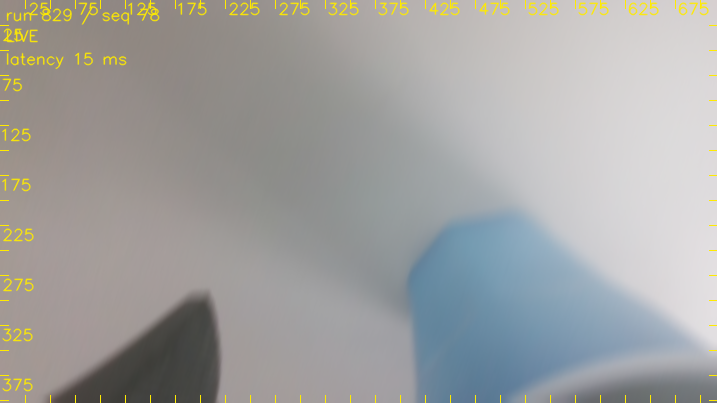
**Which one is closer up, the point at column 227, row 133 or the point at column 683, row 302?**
Pretty sure it's the point at column 227, row 133.

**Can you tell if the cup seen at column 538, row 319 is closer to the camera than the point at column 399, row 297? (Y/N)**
Y

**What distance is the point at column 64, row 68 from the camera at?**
Its depth is about 121 mm.

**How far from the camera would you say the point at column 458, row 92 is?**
The camera is 129 mm from the point at column 458, row 92.

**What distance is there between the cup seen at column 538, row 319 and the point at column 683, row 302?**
Roughly 73 mm in a straight line.

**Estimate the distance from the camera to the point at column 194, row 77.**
About 124 mm from the camera.

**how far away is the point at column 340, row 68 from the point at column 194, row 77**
Close to 35 mm.

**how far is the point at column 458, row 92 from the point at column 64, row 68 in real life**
My estimate is 96 mm.

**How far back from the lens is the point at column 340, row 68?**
Roughly 125 mm.

